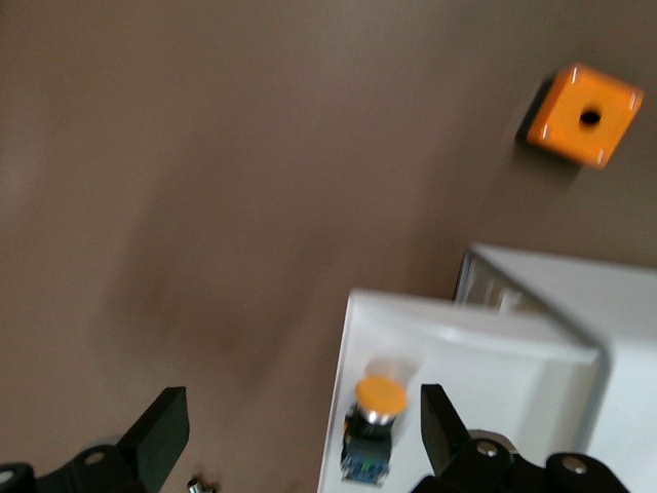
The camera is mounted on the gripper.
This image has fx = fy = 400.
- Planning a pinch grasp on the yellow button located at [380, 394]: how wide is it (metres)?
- 0.036 metres or so.
